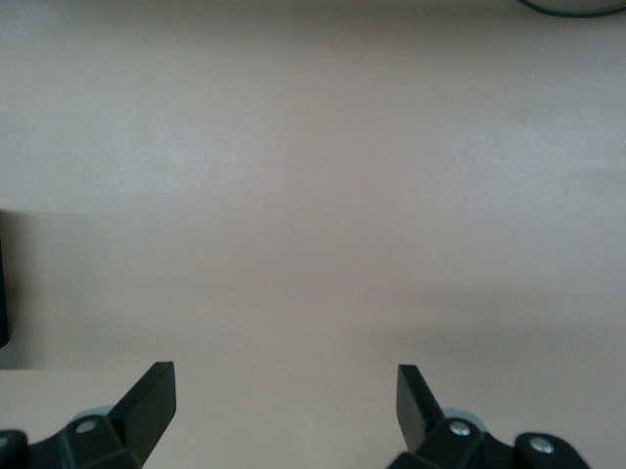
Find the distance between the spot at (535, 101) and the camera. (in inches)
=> 22.4 inches
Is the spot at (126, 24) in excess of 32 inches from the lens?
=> No
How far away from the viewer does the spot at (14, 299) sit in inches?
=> 23.7 inches
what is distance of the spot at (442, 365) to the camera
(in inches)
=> 23.6 inches
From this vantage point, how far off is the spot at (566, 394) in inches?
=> 23.7 inches
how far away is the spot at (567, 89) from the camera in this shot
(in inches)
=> 22.3 inches
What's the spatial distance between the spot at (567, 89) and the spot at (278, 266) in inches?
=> 20.3 inches
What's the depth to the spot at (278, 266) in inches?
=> 23.3 inches
